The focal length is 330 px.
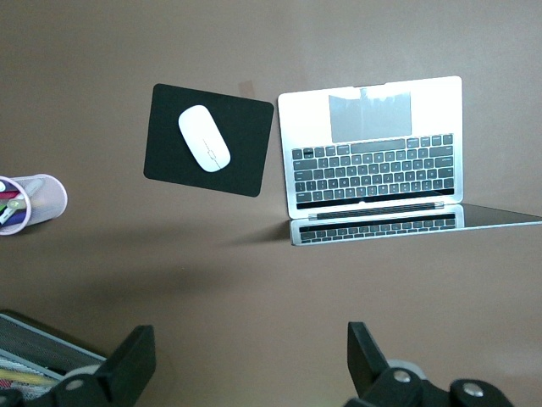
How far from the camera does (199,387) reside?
633mm

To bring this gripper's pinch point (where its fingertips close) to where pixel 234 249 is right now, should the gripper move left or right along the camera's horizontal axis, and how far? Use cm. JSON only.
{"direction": "left", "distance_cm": 6.0}

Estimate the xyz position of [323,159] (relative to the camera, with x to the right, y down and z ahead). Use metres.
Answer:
(0.083, -0.080, 0.553)

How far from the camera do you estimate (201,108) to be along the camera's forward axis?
537 mm

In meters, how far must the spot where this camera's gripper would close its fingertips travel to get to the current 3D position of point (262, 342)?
0.49

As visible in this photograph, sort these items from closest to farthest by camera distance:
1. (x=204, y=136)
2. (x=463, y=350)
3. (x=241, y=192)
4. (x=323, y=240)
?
(x=323, y=240) → (x=204, y=136) → (x=241, y=192) → (x=463, y=350)

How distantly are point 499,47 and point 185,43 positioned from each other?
51.0 centimetres

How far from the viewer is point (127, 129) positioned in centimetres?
55.8

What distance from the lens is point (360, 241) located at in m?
0.58

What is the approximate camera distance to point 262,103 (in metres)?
0.55

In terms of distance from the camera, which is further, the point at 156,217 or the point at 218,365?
the point at 218,365

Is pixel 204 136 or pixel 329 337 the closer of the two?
pixel 204 136

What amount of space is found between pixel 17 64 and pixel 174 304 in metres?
0.49

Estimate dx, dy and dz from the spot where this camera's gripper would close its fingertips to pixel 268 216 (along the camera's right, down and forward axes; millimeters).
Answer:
(2, -46, 413)

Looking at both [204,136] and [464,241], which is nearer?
[204,136]

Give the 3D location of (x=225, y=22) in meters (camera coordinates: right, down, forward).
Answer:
(-0.078, -0.299, 0.529)

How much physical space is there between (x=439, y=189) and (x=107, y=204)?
1.897ft

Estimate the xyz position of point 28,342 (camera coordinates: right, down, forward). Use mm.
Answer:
(-438, 242, 581)

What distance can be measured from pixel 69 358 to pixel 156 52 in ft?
1.82

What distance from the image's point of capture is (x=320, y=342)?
61.4 centimetres

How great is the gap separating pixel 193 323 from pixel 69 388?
0.54 metres

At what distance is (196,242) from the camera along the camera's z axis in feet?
1.93

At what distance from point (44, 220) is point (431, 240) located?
66.2 centimetres

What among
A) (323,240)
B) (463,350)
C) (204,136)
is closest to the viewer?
(323,240)

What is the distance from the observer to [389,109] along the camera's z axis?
540 millimetres

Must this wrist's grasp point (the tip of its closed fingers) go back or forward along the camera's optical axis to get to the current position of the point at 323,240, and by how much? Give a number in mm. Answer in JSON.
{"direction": "forward", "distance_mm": 268}

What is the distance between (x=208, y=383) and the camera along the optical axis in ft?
2.07
